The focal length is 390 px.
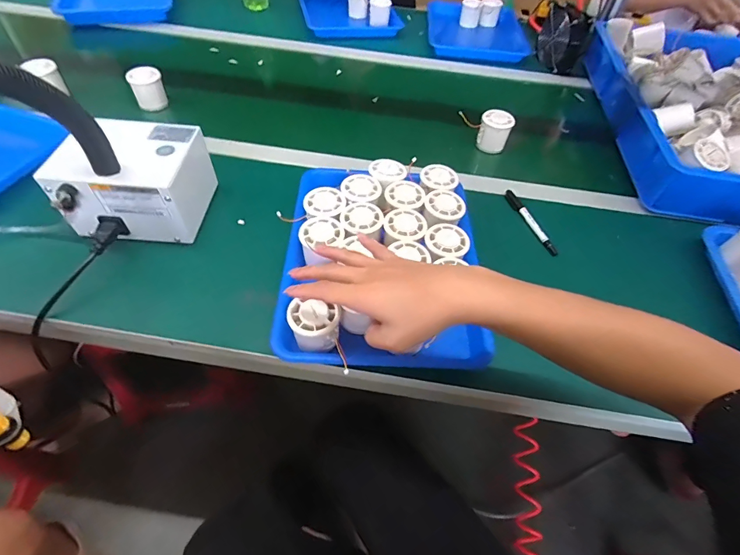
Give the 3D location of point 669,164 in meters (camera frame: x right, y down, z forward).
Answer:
(0.446, -0.169, 0.581)

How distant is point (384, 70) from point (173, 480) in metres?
1.37

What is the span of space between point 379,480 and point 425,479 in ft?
0.21

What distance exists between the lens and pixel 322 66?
4.058 feet

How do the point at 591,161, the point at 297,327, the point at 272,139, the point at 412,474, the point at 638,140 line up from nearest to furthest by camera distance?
1. the point at 297,327
2. the point at 412,474
3. the point at 638,140
4. the point at 591,161
5. the point at 272,139

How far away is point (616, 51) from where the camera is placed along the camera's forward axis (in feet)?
2.69

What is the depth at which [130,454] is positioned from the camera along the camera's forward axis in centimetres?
108.4

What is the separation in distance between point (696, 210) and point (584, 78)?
0.47 metres

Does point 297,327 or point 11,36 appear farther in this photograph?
point 11,36

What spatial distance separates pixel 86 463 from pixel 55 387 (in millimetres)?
285

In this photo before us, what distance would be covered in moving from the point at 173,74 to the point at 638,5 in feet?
4.50

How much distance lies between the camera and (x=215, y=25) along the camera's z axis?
1126 millimetres

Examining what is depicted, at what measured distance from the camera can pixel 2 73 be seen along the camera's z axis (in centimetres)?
34.0

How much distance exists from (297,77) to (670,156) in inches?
42.00

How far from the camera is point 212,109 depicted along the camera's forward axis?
0.85 metres

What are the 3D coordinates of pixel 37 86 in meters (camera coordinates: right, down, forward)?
(-0.313, -0.180, 0.369)

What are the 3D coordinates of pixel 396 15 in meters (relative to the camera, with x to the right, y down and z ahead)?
(0.072, -0.713, 1.062)

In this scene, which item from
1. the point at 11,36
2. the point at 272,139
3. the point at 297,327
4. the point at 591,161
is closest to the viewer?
the point at 297,327

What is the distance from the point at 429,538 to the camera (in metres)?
0.51

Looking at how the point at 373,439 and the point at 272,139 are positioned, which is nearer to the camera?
the point at 373,439

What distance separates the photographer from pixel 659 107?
68.3 centimetres

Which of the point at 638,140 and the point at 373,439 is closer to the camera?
the point at 373,439

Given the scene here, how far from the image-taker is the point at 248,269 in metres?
0.57
